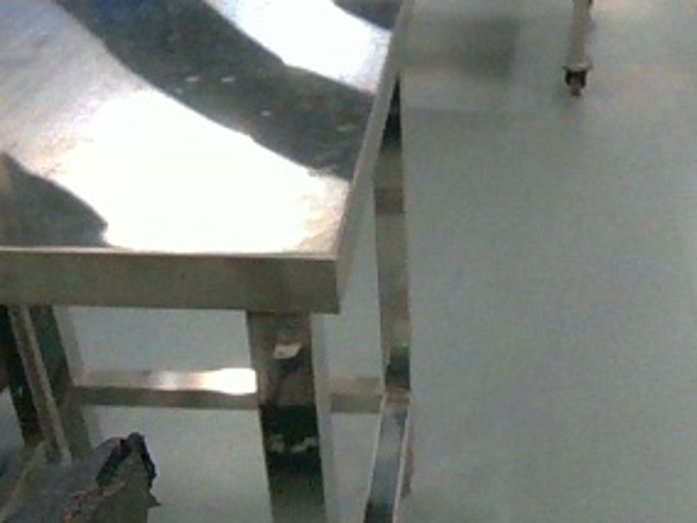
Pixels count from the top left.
Relative to the spot at pixel [111, 82], how far back does the spot at pixel [204, 11] sit? Reply in plain English. -> Looks like 5.7 in.
camera to the spot at pixel [403, 30] distance pls
Reply in plain English. -> I'd say 34.0 in.
What distance separates the spot at pixel [234, 276] from the camera? Reply in plain English. -> I'd estimate 21.5 in.
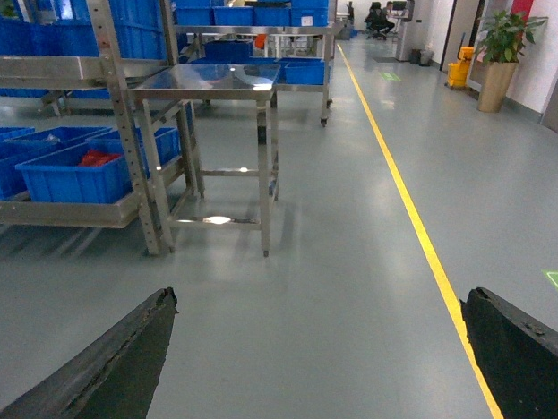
Relative to the spot at pixel [104, 185], how far back does the spot at pixel [174, 42] sit? Reply in plain English. -> Looks like 16.3 in.
camera to the spot at pixel [492, 378] distance pls
Reply in plain English. -> I'd say 3.4 in.
What distance separates the spot at pixel [141, 50] from the camera? Reply in plain English. -> I'd estimate 66.1 in.
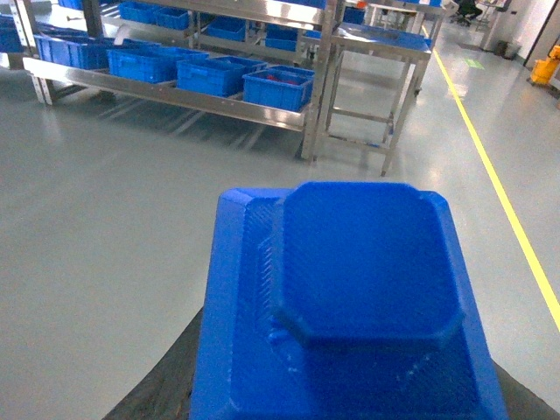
Relative to the spot at pixel [216, 237], how far back does the spot at pixel [112, 58] sit? Reply in plain English. -> Looks like 81.0 in.
camera to the spot at pixel [254, 89] distance pls
Reply in plain English. -> I'd say 80.7 in.
What distance separates the spot at pixel [255, 251] from the camera? Reply in plain English. -> I'd estimate 2.6 in.
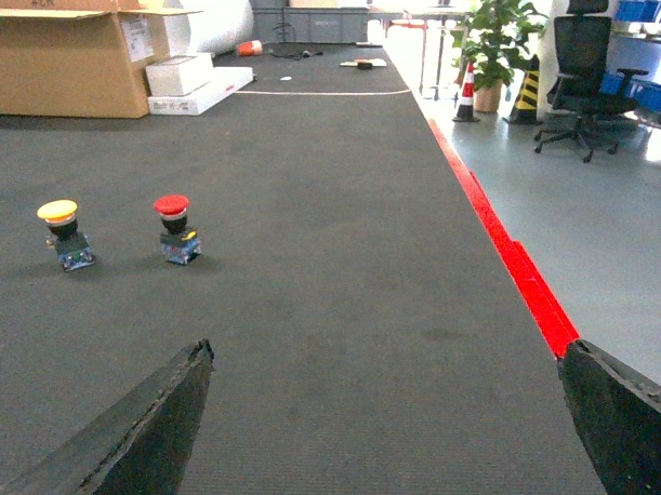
Relative to the spot at pixel [446, 322], how far back does the spot at pixel [417, 171] sit? Reply in plain English. -> Looks like 15.4 in.
camera to the spot at pixel [84, 123] distance pls
Reply in plain English. -> I'd say 44.5 in.
What distance separates the spot at pixel [532, 469] from the camera? Reply in plain English. -> I'd estimate 11.8 in.
